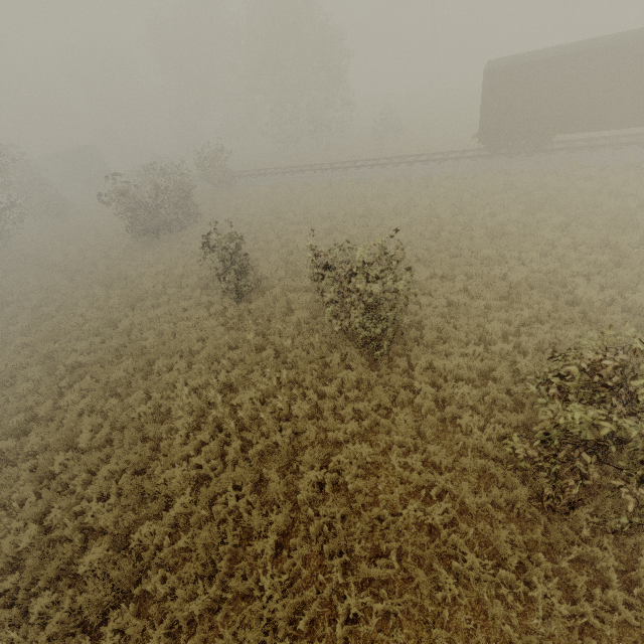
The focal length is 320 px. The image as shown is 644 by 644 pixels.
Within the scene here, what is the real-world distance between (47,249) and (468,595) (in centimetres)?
3490

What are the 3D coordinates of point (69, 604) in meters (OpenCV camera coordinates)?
(-5.28, 5.92, 6.75)

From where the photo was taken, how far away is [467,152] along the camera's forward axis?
22.8 metres

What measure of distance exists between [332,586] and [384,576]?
1.02m

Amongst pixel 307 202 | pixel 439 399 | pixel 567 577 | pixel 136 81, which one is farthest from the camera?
pixel 136 81

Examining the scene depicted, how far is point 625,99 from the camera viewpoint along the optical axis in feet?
52.7

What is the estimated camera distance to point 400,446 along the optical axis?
802 cm

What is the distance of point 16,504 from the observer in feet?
28.3

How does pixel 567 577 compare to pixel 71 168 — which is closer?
pixel 567 577

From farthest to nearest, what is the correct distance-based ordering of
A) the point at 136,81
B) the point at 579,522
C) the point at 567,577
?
the point at 136,81 > the point at 579,522 > the point at 567,577

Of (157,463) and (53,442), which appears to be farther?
(53,442)

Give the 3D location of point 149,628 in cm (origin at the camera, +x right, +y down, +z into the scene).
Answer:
(-333, 591, 621)

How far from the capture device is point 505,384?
8250mm

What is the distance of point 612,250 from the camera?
12.0 meters

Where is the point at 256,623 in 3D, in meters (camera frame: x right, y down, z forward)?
(-1.23, 5.60, 5.99)

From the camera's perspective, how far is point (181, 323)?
1374cm

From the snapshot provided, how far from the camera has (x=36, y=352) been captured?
14172mm

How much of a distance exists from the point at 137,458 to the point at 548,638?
31.1ft

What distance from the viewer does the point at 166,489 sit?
7.81m

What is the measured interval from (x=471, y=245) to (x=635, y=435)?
10.2 m

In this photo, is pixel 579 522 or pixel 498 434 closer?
pixel 579 522
